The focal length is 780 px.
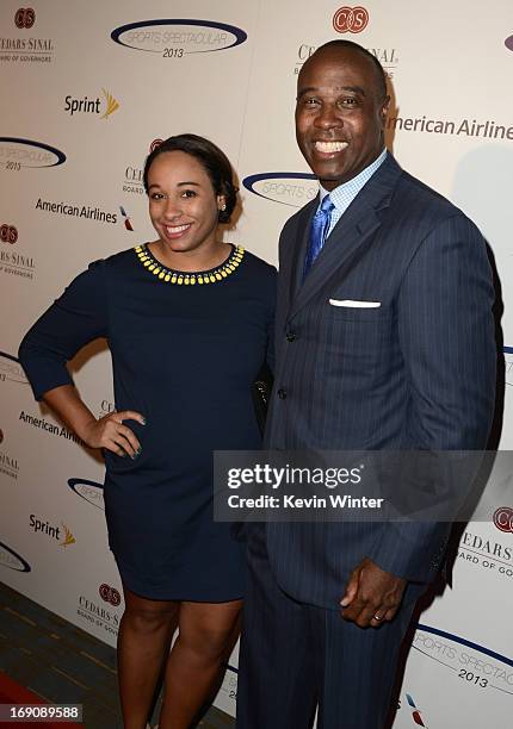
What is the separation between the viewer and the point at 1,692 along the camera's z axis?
2.65 metres

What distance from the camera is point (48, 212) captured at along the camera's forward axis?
2.98 m

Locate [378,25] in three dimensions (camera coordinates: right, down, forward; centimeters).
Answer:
(33, -91, 208)

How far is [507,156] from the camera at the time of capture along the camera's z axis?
6.29 feet

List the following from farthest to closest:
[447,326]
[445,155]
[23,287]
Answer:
1. [23,287]
2. [445,155]
3. [447,326]

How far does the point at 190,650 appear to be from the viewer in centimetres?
224

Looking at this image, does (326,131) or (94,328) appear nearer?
(326,131)

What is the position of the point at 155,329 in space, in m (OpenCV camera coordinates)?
(-0.26, -0.09, 1.98)

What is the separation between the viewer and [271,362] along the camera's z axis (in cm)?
209

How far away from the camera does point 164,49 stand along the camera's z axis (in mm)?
2539

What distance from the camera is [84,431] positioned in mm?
2195

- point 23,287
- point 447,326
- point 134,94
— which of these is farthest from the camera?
point 23,287

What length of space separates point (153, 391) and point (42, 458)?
1394mm

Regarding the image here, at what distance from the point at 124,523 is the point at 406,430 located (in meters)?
0.90

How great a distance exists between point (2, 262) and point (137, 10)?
45.2 inches

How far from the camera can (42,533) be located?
10.8 ft

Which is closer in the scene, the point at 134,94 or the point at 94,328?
the point at 94,328

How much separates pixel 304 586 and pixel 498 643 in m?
0.77

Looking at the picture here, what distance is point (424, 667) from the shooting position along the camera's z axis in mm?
2346

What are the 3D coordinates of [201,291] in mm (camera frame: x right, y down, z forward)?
(-143, -189, 2006)

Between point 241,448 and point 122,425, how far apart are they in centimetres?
32

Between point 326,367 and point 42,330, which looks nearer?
point 326,367

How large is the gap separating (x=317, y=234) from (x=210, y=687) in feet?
4.66
